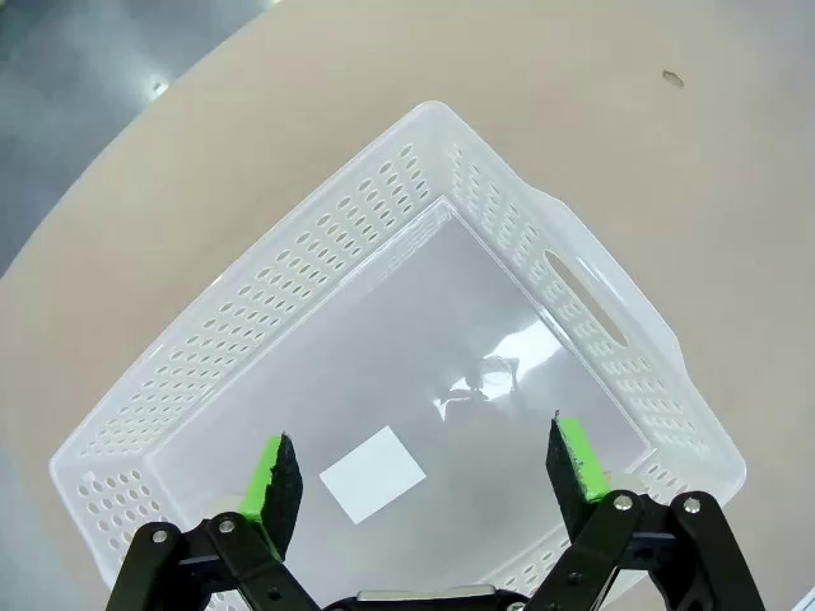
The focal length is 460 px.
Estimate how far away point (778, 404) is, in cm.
21.1
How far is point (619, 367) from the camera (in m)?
0.20
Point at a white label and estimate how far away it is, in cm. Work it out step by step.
Location: (372, 475)
Edges: (353, 449), (391, 502)
Size in pixels = √((391 − 353)² + (502 − 449)²) = 65 px
Real size ≈ 3.6 cm
Distance = focal length × real size / size in pixels = 460 × 3.6 / 65 = 25.5 cm
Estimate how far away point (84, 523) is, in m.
0.19
